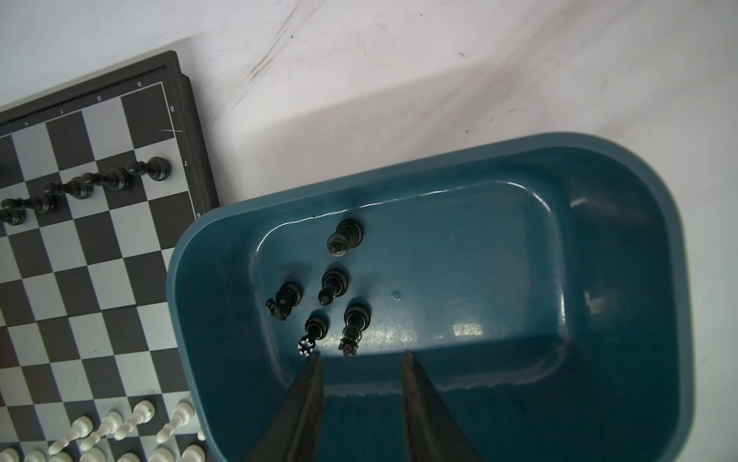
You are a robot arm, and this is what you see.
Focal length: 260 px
**Question:** Swinging the camera to the left, is the black pawn located at (157, 167) lost from view later or earlier than the middle of the current shot?
[a] later
[b] earlier
**Answer:** [a]

**Question:** If we cropped this photo down to only its right half, would the part of the blue tray located at (516, 266) still be in it?
[a] no
[b] yes
**Answer:** [b]

